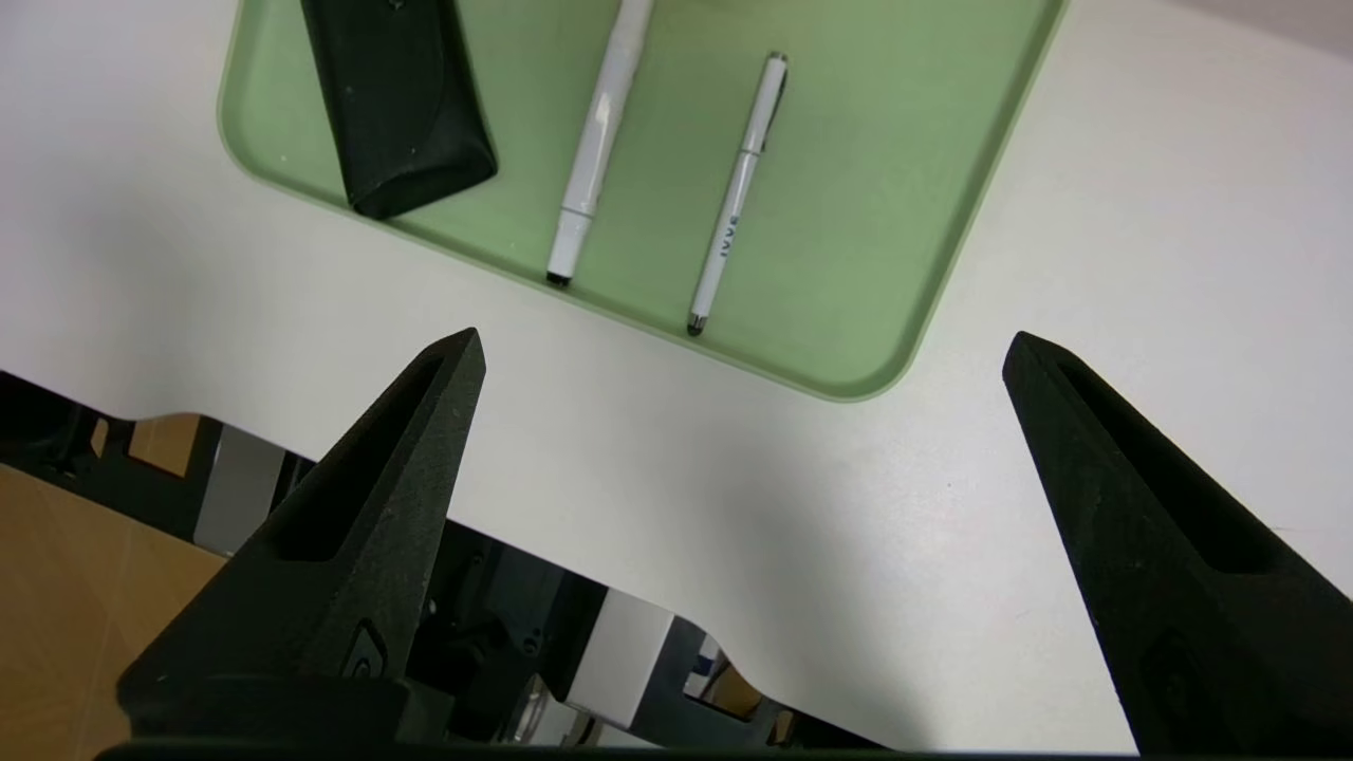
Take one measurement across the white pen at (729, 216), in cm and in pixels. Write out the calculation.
Real size: about 14.2 cm
Edge pixels: (692, 335), (782, 53)
Size in pixels = sqrt((782 - 692)^2 + (335 - 53)^2) = 296 px
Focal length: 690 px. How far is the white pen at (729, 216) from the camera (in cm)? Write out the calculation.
Depth = focal length * real size / size in pixels = 690 * 14.2 / 296 = 33.1 cm
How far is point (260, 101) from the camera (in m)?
0.365
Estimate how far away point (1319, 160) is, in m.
0.310
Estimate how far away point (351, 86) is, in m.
0.319
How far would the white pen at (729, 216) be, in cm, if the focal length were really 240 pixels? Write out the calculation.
Depth = focal length * real size / size in pixels = 240 * 14.2 / 296 = 11.5 cm
